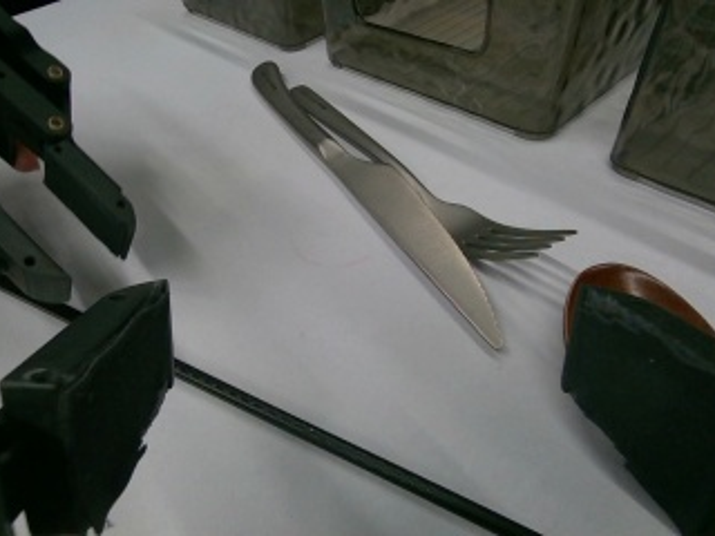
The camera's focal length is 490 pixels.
please estimate depth for pixel (132, 479)
Around 13.6 cm.
Give the depth of pixel (463, 349) relative to the camera.
Around 15.6 cm.
Could you check if pixel (117, 246) is closer to the camera than 20 cm?
Yes.
Depth estimate for pixel (602, 278), please.
Around 14.1 cm.
Where along the depth axis is pixel (461, 353), counting from the camera?
Around 15.5 cm.
Please report the distance between the lens and pixel (711, 271).
Around 16.8 cm.
